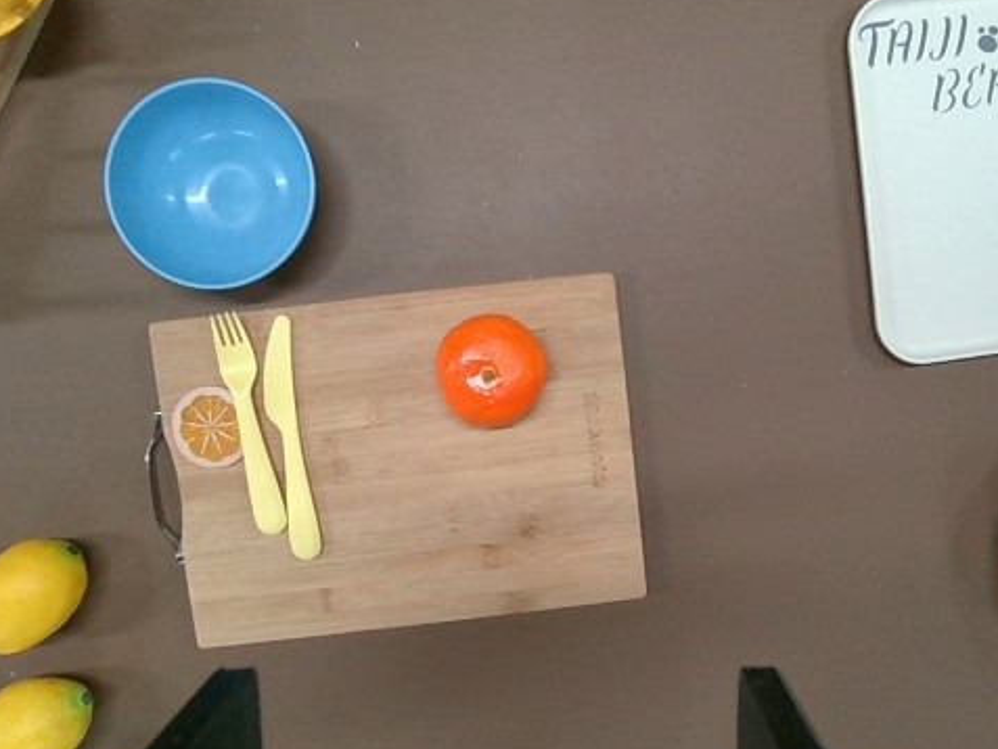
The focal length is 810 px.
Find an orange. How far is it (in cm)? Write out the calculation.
Pixel: (492, 365)
Edge pixels: (438, 370), (549, 370)
Apparent size = 549 − 438 = 111 px
True size ≈ 7.2 cm
Distance from the camera = focal length × true size ÷ apparent size = 810 × 7.2 ÷ 111 = 52.5 cm
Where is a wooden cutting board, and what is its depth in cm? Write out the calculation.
Pixel: (450, 517)
Edge pixels: (177, 484), (629, 435)
Apparent size = √((629 − 177)² + (484 − 435)²) = 455 px
True size ≈ 32.2 cm
Distance from the camera = focal length × true size ÷ apparent size = 810 × 32.2 ÷ 455 = 57.3 cm
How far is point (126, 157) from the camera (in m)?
0.525
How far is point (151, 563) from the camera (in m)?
0.587
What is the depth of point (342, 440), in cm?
57.2
